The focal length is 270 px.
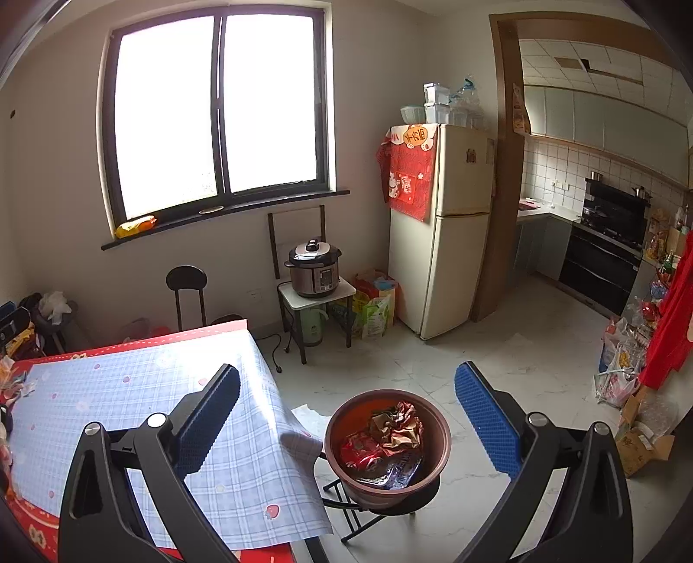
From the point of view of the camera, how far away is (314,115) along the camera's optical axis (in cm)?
148.3

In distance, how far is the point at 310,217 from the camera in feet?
5.32

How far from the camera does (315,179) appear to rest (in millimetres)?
1698

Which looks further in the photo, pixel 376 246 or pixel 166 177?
pixel 376 246

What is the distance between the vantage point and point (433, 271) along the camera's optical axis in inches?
58.15

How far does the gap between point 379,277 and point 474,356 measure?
0.88m

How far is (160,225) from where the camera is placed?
1183 millimetres

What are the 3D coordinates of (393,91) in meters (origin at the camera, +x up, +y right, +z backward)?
(1.366, 0.337, -1.457)

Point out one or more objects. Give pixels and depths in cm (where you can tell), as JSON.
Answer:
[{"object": "table", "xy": [130, 412]}, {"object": "pressure cooker", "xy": [314, 269], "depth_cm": 134.7}, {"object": "brown round bin", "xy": [436, 438], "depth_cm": 48.9}, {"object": "fridge", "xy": [445, 225], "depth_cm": 134.7}, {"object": "black stool", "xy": [187, 279], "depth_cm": 109.4}]

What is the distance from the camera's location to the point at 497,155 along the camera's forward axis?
1.33 meters

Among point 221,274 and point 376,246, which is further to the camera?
point 376,246

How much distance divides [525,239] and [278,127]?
235.2 cm

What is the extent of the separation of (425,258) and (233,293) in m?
1.19

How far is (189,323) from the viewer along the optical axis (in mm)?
1493

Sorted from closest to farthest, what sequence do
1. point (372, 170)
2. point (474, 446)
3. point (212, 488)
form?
point (212, 488) < point (474, 446) < point (372, 170)

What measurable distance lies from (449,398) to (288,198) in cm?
148.1

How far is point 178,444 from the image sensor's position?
60 mm

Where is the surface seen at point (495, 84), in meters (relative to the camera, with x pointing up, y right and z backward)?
(1.280, 0.945, -1.102)
